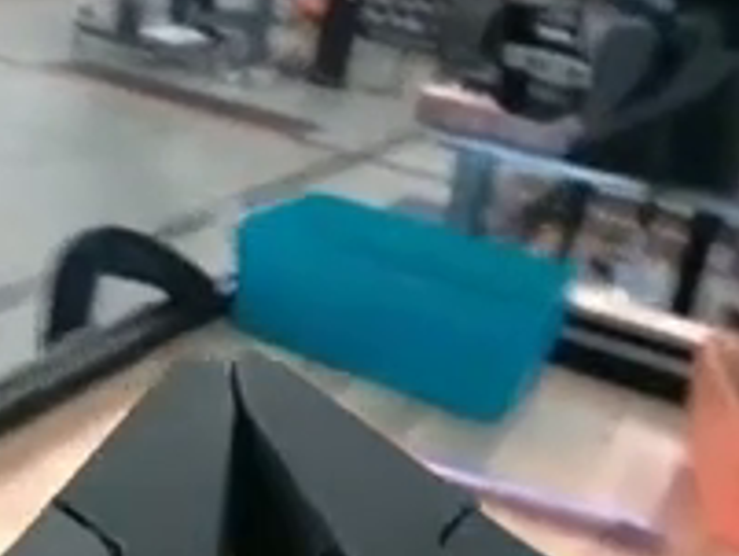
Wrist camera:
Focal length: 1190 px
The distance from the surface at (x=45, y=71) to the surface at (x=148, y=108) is 2.2 ft.
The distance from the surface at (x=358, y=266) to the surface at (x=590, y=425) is 0.5 ft.
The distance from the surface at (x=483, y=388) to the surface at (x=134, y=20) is 16.8 ft.
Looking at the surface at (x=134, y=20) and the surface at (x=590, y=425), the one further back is the surface at (x=134, y=20).
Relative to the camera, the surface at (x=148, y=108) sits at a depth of 17.0 ft.
